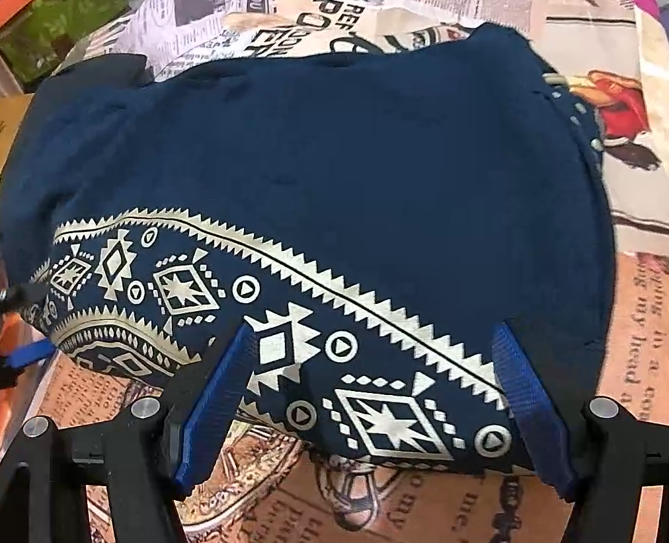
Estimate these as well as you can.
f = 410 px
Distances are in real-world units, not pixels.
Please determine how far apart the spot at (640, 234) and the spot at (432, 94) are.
About 0.140 m.
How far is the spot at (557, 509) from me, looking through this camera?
The depth is 0.120 m.
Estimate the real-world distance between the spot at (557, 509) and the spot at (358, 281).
Close to 0.124 m.
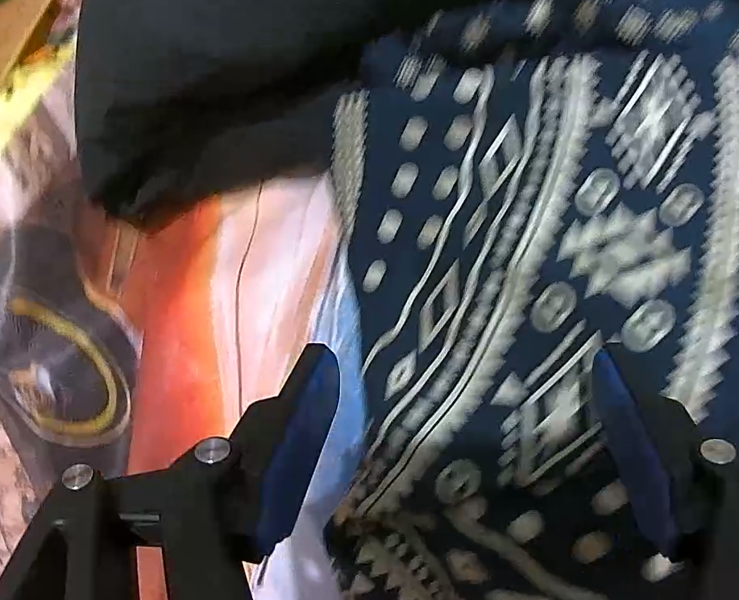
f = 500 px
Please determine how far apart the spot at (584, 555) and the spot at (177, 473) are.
About 0.105 m.
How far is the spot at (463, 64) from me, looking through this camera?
The depth is 0.179 m.
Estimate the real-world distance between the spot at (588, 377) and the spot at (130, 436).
Close to 0.219 m.
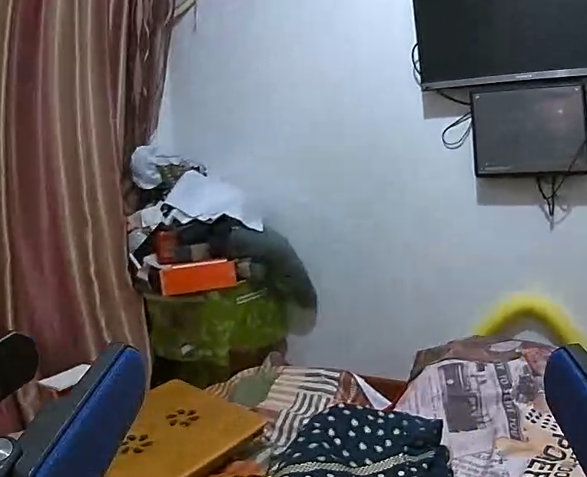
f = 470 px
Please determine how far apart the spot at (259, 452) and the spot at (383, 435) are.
About 0.452 m.
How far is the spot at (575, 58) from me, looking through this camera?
The depth is 1.244 m.
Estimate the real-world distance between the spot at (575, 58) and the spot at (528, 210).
Close to 0.543 m.
